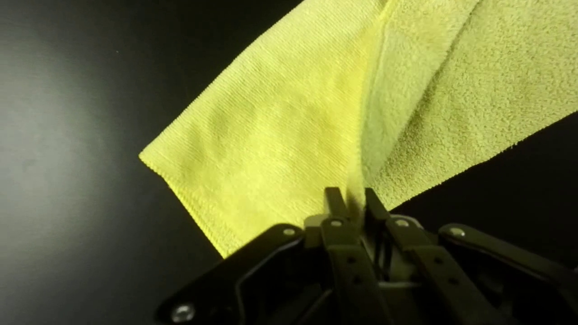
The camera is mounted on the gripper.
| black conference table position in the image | column 59, row 180 |
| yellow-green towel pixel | column 271, row 136 |
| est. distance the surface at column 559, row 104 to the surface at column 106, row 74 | 33 centimeters |
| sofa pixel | no sofa in view |
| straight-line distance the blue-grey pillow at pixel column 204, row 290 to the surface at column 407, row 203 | not found |
